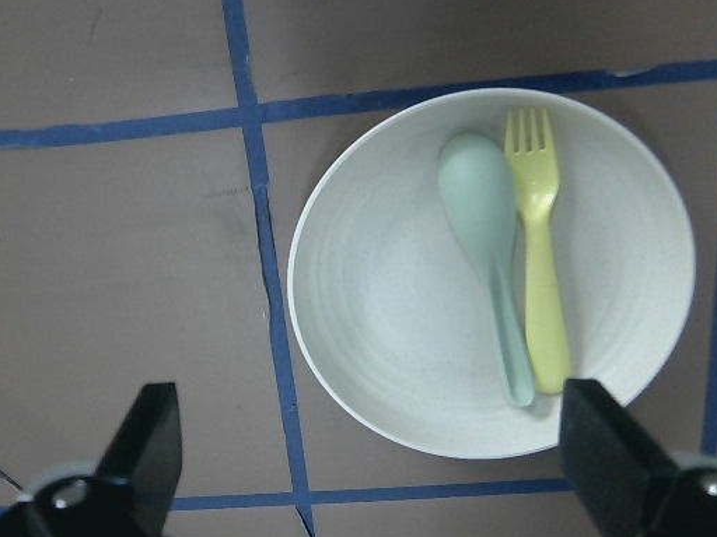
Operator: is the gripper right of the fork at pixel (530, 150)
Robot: No
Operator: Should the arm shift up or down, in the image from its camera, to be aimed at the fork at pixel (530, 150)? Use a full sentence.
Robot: Pointing the TCP at the fork at pixel (530, 150) means moving it in the image up.
